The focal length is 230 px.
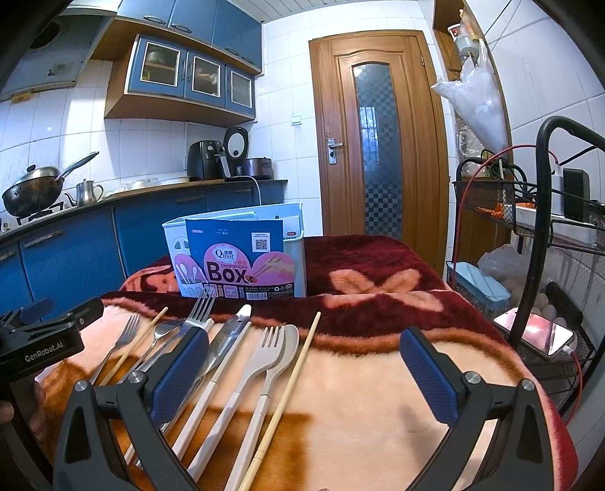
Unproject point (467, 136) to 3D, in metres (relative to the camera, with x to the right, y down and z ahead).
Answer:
(0.859, -0.660, 0.848)

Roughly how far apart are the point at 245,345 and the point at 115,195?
746 mm

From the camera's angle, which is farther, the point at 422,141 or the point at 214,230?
the point at 422,141

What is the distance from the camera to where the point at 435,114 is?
3.496 ft

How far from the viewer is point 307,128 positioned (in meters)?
1.433

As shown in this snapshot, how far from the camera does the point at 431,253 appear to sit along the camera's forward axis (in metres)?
1.365

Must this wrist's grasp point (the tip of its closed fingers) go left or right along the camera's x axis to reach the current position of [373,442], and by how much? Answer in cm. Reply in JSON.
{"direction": "right", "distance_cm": 3.9}

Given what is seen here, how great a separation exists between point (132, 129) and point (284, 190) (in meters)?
1.167

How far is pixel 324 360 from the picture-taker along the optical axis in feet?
0.570

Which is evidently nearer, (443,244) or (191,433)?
(191,433)

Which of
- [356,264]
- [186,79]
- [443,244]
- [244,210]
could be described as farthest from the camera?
[443,244]

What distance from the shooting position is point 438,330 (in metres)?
0.188

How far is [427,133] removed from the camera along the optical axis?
3.726ft

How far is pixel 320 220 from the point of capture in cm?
162.7

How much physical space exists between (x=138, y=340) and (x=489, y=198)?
2.103 ft

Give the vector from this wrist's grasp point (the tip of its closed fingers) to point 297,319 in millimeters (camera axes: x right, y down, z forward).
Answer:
(-8, 23, 106)

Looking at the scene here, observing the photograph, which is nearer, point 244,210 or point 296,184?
point 244,210

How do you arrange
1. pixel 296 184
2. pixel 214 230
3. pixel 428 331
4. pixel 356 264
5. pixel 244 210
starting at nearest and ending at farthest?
pixel 428 331 < pixel 214 230 < pixel 244 210 < pixel 356 264 < pixel 296 184

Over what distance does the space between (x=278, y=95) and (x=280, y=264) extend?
171.5 cm

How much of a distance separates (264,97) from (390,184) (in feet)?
3.853

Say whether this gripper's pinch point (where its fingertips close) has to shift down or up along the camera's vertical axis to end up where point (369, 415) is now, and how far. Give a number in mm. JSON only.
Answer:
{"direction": "down", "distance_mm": 59}

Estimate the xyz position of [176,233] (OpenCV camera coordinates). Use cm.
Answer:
(-16.6, -3.8, 27.0)

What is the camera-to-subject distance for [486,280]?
382 millimetres

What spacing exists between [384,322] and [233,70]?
1.820m

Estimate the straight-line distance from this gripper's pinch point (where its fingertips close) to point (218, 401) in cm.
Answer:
8.6

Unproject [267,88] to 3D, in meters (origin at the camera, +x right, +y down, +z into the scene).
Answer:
(-0.281, -1.358, 1.417)

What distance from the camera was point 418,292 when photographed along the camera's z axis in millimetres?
264
